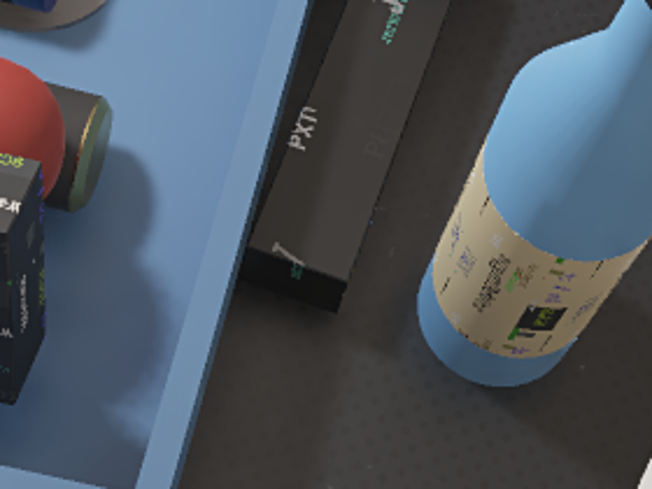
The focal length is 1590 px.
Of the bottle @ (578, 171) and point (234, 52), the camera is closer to the bottle @ (578, 171).
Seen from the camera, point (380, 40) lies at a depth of 76 centimetres.
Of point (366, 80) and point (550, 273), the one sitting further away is point (366, 80).
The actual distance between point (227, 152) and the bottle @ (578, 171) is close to 25 centimetres.
